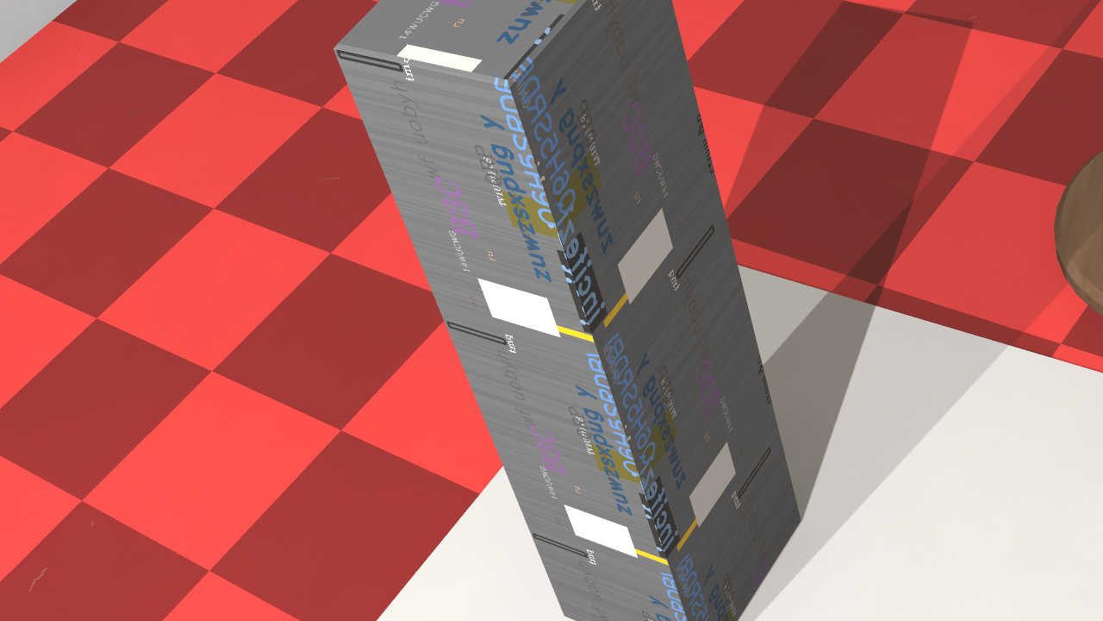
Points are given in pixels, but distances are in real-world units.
Between point <684, 67> and point <466, 272>, what's the distance? A rough figure will do. Tell me briefly.
The distance from point <684, 67> to point <466, 272> is 6 centimetres.
From where the camera stands, is point <719, 241> or point <409, 276> closer? Answer in a sentence.
In this photo, of point <719, 241> and point <409, 276>, the one closer to the camera is point <719, 241>.
Tell me the distance between the camera and point <684, 67>. A rough figure will do. Tell me briefly.
Point <684, 67> appears at a camera distance of 36 centimetres.
Estimate the distance that separates point <409, 276> and point <719, 241>. A rough figure will do. Tell me briefly.
The distance separating point <409, 276> and point <719, 241> is roughly 19 centimetres.
Depth estimate for point <390, 542>, please. A rough figure will do. Tell me briefly.
The distance from the camera to point <390, 542> is 49 centimetres.
Estimate the distance from the camera to point <466, 272>. A rough figure will do. Use a full sentence.
The distance from the camera to point <466, 272> comes out to 37 centimetres.
